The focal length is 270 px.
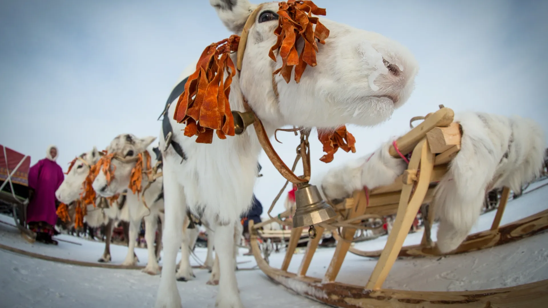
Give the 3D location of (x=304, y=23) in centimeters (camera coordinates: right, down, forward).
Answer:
(11, -46, 94)

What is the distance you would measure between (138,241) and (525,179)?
10817 millimetres

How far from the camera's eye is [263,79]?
113 centimetres

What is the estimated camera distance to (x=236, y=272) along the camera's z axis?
365cm

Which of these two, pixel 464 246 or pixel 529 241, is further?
pixel 464 246

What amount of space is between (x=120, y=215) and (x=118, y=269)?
44.0 inches

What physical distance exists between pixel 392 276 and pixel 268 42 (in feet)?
7.37

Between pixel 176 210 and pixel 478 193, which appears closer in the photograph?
pixel 478 193

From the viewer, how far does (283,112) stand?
1119 mm

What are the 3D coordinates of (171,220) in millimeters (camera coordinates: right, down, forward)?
(-645, 423, 1676)

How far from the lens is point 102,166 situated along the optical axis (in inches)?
121

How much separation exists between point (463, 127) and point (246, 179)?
1101 mm

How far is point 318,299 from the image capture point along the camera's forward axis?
1616 millimetres

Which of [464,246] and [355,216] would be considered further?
[464,246]

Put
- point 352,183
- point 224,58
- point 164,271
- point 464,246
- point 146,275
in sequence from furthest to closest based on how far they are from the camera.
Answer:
point 146,275 → point 464,246 → point 352,183 → point 164,271 → point 224,58

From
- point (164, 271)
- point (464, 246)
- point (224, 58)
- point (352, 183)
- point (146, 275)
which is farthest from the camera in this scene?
point (146, 275)

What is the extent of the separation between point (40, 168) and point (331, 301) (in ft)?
14.1

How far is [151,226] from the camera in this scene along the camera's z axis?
3.50 m

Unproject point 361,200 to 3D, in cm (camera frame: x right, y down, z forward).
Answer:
(62, 33, 188)

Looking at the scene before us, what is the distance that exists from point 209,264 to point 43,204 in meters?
2.37

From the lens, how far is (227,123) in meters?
1.06

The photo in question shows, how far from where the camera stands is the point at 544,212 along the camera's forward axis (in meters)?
2.05

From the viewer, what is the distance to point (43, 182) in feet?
12.1
